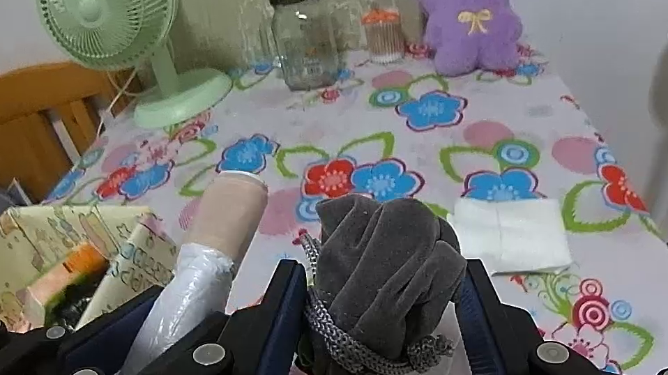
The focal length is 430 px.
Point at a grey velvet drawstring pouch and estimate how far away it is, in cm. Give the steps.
Position in the image: (383, 264)
Edges: (307, 298), (448, 303)
Apparent size = √((448 - 307)² + (303 - 298)²) = 141 px
Physical size ≈ 3.7 cm
Distance from the camera = focal length · physical size / apparent size = 430 · 3.7 / 141 = 11.3 cm
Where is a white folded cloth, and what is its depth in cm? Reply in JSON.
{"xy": [512, 233], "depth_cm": 29.1}
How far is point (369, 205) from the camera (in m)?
0.122
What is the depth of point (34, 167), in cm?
82.9
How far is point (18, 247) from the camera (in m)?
0.285
